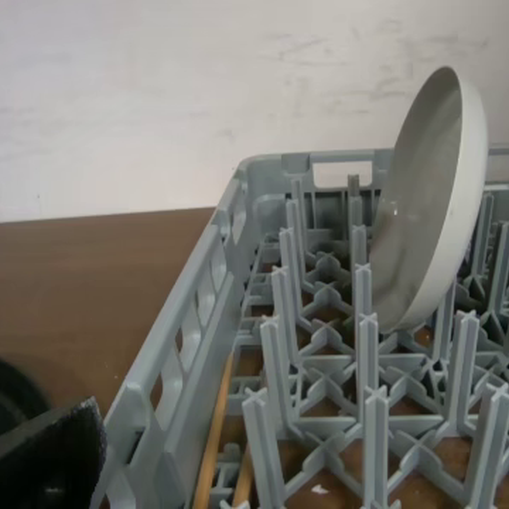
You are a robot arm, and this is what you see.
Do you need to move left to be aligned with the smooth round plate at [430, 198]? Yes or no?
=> no
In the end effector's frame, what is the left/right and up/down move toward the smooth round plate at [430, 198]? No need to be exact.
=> 8 centimeters right and 3 centimeters down
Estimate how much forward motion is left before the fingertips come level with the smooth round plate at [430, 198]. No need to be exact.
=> 25 centimeters
